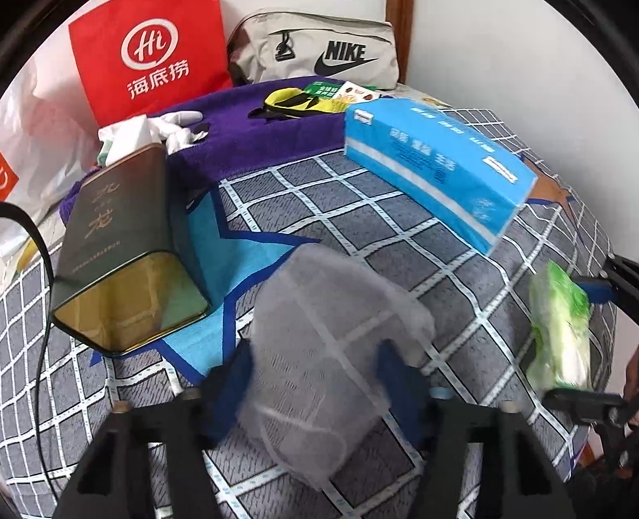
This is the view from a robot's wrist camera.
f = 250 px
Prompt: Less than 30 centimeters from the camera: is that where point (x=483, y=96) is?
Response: No

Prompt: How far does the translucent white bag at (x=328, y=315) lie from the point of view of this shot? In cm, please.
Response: 12.9 centimeters

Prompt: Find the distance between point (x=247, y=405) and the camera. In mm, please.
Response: 99 millimeters

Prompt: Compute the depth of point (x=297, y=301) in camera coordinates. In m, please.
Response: 0.134 meters

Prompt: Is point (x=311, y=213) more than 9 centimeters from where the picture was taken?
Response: Yes

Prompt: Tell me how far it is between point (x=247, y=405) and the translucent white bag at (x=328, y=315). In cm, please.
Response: 6.1 centimeters

